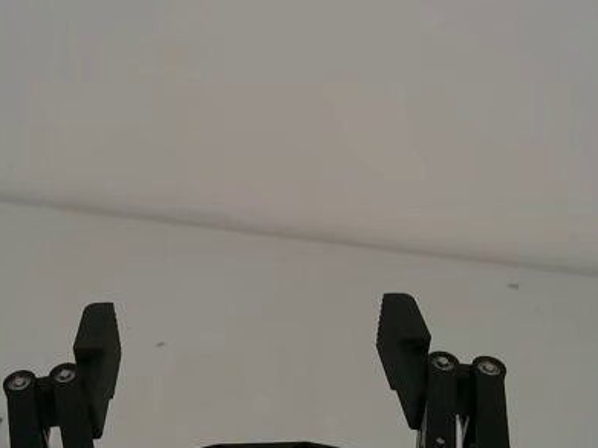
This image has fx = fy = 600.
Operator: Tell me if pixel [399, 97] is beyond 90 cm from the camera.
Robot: No.
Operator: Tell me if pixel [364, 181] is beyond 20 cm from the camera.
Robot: Yes.
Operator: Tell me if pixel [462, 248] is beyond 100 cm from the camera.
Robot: No.
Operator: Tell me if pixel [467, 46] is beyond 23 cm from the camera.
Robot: Yes.
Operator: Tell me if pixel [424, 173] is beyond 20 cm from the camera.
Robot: Yes.
